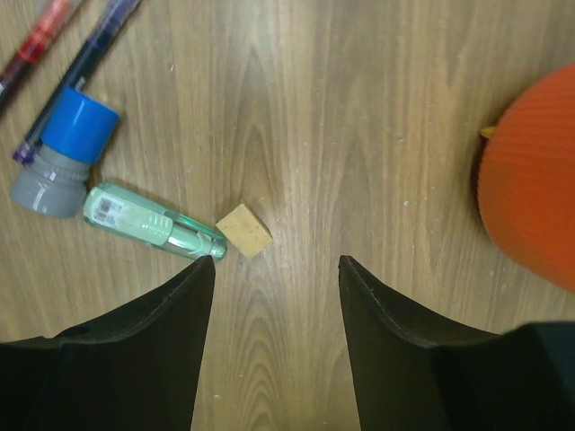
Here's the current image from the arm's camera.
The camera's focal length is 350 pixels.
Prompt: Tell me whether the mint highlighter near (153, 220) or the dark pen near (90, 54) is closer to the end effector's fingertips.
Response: Closest is the mint highlighter.

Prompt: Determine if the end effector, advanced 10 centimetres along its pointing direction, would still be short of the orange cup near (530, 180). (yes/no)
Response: No.

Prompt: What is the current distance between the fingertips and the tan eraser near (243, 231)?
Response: approx 7.6 centimetres

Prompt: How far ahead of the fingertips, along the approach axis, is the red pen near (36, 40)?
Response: Roughly 10.4 centimetres ahead of the tips.

